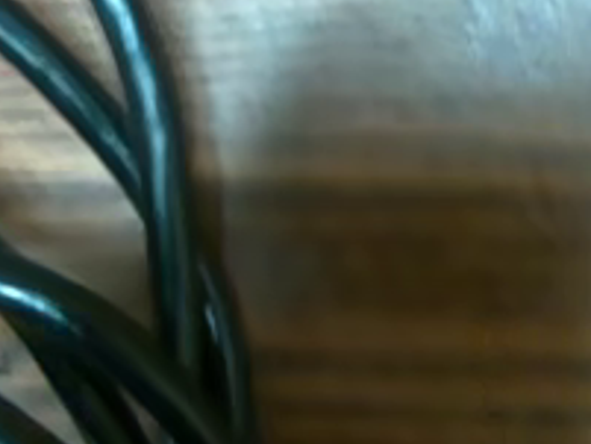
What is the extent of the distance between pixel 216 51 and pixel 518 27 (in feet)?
0.09

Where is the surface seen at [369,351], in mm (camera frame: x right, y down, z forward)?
(7, 13, 94)

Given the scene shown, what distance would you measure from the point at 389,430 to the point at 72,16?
0.05 m

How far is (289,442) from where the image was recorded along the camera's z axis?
95 millimetres

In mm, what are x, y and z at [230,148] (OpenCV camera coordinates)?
(-6, -7, 94)

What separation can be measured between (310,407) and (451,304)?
17 millimetres

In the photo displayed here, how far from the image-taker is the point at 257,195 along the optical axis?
0.309 feet

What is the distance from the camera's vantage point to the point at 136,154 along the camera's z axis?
9.2 cm

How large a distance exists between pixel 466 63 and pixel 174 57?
28mm

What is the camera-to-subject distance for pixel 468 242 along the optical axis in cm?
9.2

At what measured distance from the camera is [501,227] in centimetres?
9.1

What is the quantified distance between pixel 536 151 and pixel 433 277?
1.5cm

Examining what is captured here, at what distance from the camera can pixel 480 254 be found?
0.301 feet

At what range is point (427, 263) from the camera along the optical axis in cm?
9.2

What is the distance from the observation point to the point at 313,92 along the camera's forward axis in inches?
3.65

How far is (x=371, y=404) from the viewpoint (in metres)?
0.09

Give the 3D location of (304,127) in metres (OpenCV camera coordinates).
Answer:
(0.001, -0.009, 0.093)
